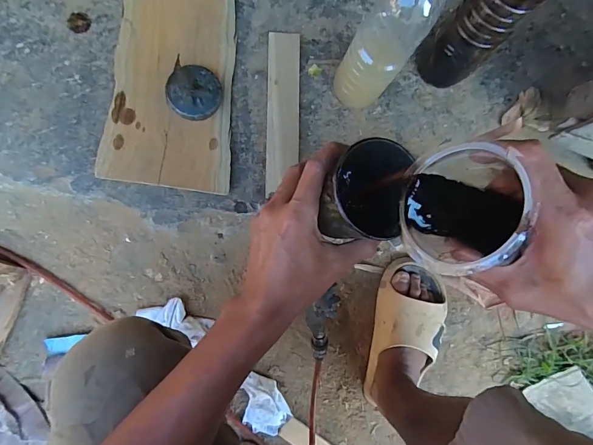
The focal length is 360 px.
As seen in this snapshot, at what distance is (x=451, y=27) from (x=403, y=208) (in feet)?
1.187

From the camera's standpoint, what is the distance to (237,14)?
576mm

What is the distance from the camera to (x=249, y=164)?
56.3 centimetres

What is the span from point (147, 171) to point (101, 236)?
151 millimetres

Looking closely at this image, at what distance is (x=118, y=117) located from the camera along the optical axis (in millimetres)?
526

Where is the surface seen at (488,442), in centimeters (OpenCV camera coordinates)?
(13.6, 15.7, 25.8)

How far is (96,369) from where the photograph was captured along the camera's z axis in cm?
32.1

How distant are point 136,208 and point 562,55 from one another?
0.782 metres

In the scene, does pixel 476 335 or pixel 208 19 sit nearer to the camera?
pixel 208 19

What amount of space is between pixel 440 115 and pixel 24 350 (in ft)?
2.620

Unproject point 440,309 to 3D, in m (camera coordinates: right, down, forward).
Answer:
(0.233, 0.140, 0.585)

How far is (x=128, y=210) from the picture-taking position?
0.563m

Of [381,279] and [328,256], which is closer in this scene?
[328,256]

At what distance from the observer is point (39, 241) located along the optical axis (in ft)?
1.908

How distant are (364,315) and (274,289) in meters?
0.375

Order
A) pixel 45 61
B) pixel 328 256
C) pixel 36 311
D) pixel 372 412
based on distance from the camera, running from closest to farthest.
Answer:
pixel 328 256
pixel 45 61
pixel 36 311
pixel 372 412

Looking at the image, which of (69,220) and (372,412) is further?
(372,412)

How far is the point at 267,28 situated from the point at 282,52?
0.184 feet

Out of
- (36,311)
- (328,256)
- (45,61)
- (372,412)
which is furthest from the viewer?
(372,412)

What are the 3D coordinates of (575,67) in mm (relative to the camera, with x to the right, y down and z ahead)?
(506, -280, 657)

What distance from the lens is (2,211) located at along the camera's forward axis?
21.95 inches

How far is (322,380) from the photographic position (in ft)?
2.099

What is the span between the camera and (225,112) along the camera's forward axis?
0.550 metres
